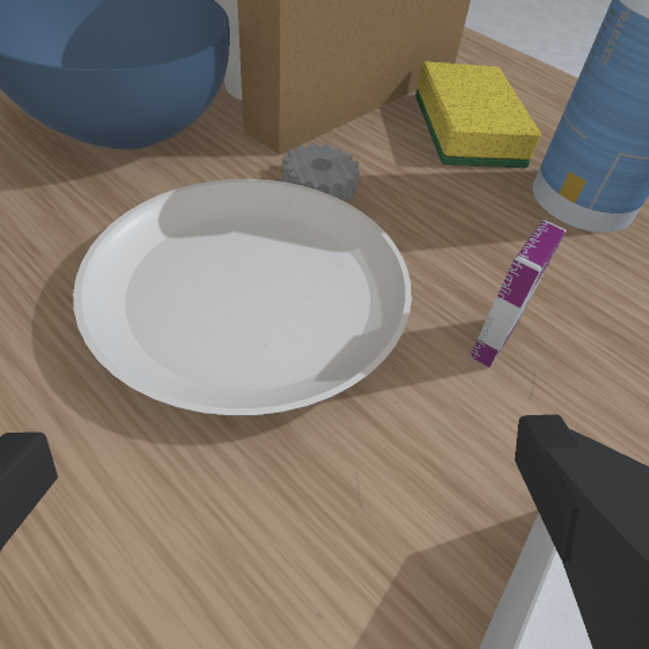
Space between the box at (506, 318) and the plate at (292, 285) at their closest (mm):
33
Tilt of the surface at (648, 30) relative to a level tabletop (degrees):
90
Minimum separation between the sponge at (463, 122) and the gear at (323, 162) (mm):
66
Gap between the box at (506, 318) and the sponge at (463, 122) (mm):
137
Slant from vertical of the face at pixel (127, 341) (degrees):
65
